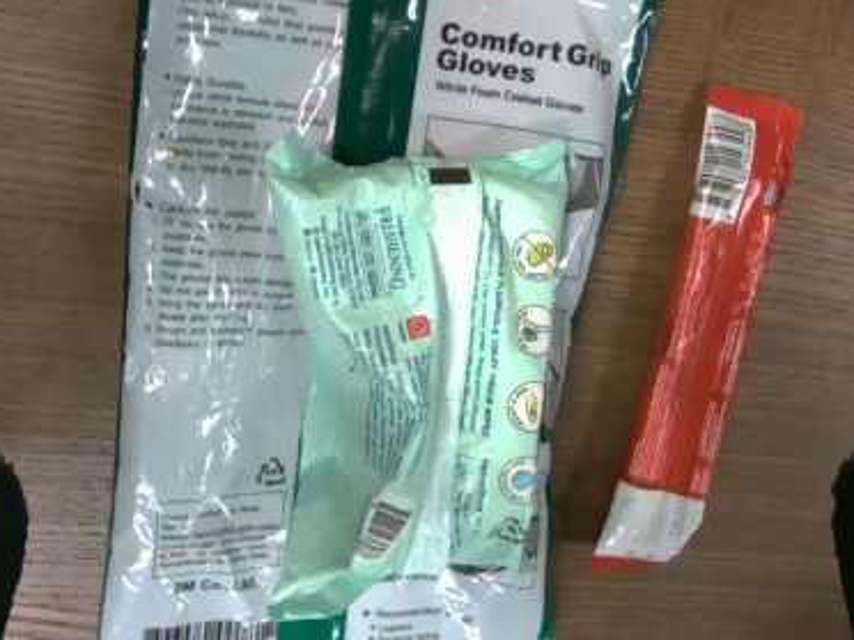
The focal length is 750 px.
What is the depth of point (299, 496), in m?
0.200
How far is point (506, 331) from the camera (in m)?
0.186
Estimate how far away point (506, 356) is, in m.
0.185
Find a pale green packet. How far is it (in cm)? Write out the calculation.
Location: (416, 237)
Endpoints: (416, 158), (418, 571)
Size in the image = sqrt((418 - 416)^2 + (571 - 158)^2) = 413 px
Physical size ≈ 10.8 cm
Depth = focal length * physical size / size in the image = 750 * 10.8 / 413 = 19.6 cm
